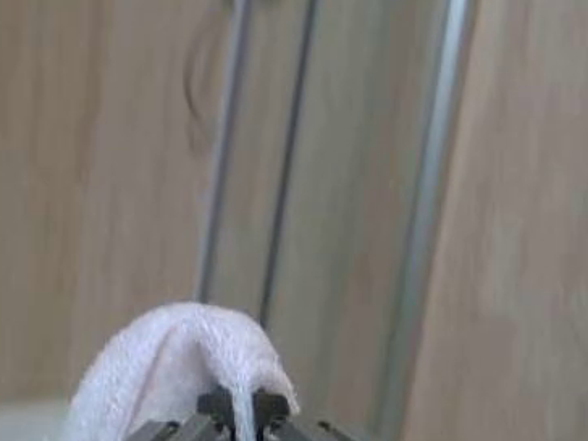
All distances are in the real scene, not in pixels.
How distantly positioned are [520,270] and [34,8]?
1067mm

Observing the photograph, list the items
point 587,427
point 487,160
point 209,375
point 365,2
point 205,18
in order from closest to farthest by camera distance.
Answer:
1. point 209,375
2. point 587,427
3. point 487,160
4. point 365,2
5. point 205,18

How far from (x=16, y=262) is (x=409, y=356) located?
2.956ft

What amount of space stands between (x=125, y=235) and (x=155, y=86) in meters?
0.283

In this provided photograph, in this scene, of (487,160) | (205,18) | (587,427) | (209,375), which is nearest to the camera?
(209,375)

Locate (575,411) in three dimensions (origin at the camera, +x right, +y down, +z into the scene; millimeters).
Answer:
(375, 194, 764)

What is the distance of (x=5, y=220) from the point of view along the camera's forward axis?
1139 millimetres

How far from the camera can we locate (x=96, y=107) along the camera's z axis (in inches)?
51.30

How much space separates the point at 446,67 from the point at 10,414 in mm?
1130

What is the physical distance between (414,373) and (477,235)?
7.47 inches

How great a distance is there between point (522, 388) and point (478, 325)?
0.282ft

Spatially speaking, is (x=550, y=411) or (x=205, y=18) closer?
(x=550, y=411)

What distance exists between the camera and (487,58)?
2.855 feet

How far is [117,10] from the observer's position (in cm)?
132.1

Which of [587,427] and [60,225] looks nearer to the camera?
[587,427]

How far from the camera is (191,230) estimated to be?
112.7cm

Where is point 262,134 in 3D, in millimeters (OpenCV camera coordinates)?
(-65, -128, 1049)

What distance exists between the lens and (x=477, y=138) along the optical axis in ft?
2.838

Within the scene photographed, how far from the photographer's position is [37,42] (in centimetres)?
115.9

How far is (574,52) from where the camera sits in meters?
0.813

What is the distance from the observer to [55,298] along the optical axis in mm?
1265

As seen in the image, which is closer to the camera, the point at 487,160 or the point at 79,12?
the point at 487,160

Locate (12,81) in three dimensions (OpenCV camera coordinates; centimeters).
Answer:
(-64.2, -24.0, 111.8)
